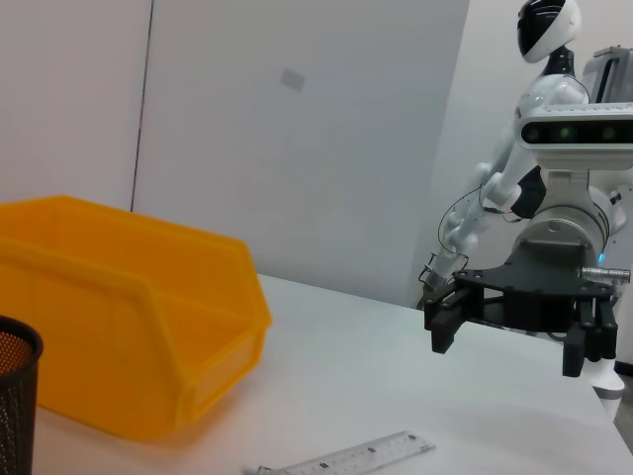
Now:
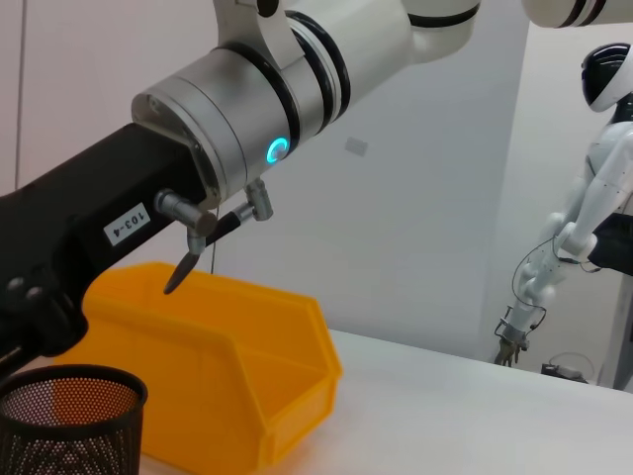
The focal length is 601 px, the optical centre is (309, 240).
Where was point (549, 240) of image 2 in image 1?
[475, 190]
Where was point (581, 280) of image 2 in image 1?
[502, 229]
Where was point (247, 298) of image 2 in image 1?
[168, 239]
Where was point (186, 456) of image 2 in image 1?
[94, 412]
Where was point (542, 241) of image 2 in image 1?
[468, 191]
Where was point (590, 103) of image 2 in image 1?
[524, 54]
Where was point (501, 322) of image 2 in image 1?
[426, 268]
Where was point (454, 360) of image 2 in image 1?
[383, 307]
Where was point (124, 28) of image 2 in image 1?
out of view
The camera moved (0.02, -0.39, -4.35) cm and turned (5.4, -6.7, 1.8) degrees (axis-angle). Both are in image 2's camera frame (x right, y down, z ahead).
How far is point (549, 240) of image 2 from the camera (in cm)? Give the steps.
In image 1: (475, 190)
Lens distortion: small
Without the rotation = (475, 190) rotated by (-5.4, 6.7, -1.8) degrees = (552, 239)
Shift in x = 552 - 549 = 3 px, too small to triangulate
Depth ~ 199.0 cm
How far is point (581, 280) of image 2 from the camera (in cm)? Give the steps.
In image 1: (502, 229)
Lens distortion: small
Without the rotation = (502, 229) rotated by (-5.4, 6.7, -1.8) degrees = (584, 279)
Shift in x = 584 - 581 = 3 px, too small to triangulate
Depth ~ 234.3 cm
